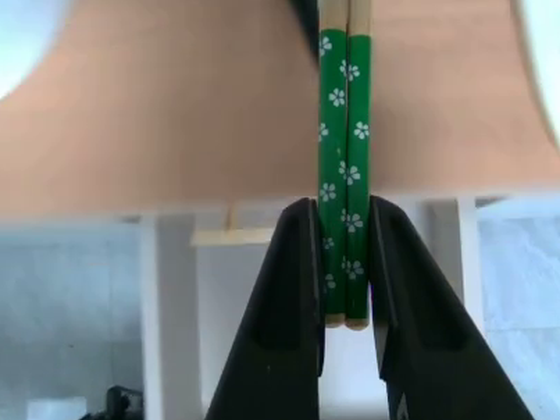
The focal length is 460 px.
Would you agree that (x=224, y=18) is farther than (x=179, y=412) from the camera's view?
No

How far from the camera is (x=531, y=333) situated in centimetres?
91.9

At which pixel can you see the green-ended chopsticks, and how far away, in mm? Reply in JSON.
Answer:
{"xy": [346, 99], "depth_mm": 122}

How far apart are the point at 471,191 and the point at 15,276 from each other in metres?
1.105

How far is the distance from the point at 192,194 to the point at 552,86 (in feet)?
0.569

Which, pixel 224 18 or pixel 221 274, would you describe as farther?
pixel 221 274

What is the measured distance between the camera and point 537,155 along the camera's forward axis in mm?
203

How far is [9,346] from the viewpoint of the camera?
3.449 ft

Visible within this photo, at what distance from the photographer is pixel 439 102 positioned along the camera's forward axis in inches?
8.29

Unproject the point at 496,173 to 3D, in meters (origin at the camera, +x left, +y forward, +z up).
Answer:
(-0.102, 0.206, 0.017)

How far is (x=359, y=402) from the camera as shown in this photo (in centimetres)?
60.2

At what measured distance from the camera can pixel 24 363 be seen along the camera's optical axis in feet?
3.424

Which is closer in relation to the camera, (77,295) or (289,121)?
(289,121)

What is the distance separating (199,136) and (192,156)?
10 mm

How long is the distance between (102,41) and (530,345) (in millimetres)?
999

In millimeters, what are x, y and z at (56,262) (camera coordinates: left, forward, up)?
(502, 1045, -118)

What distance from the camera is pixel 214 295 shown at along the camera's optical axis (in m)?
0.643

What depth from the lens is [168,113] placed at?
22.6cm
